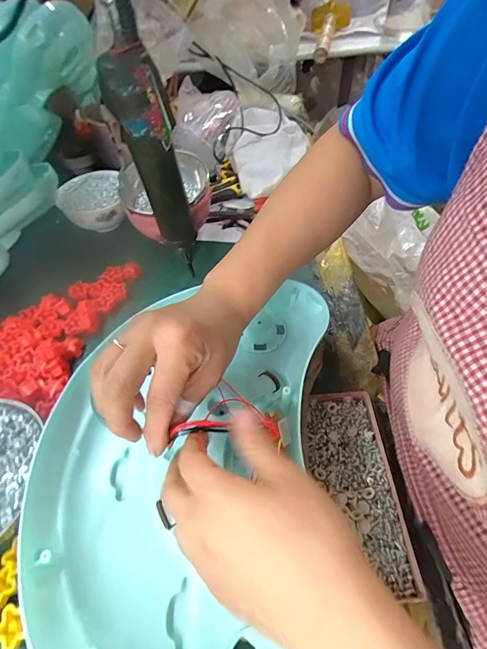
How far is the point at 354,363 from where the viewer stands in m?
0.383

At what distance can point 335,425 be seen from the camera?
0.333 m

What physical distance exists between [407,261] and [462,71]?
0.796m

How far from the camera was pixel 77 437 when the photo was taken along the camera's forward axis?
28.5cm

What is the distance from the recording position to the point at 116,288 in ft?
1.493

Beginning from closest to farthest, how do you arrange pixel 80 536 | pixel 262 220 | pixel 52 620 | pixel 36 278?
pixel 52 620 → pixel 80 536 → pixel 262 220 → pixel 36 278

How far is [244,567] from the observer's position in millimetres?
159

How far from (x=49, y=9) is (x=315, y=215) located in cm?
41.7

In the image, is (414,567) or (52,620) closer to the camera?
(52,620)

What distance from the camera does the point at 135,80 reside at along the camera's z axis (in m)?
0.271

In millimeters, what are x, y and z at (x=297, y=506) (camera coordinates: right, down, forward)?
(25, 85, 166)

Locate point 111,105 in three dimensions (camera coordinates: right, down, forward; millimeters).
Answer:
(-107, -177, 289)

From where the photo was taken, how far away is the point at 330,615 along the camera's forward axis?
14.1cm

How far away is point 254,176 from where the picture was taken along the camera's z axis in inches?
22.73

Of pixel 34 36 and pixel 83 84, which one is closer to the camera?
pixel 34 36

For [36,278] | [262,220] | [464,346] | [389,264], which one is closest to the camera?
[464,346]

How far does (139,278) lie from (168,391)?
291 millimetres

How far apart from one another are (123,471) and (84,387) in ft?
0.253

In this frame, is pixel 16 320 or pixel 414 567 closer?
pixel 414 567

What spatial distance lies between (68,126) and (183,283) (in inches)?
13.50

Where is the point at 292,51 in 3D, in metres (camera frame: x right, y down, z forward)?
(0.097, -0.544, 0.712)

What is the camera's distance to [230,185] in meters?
0.582

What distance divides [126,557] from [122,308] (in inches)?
10.90
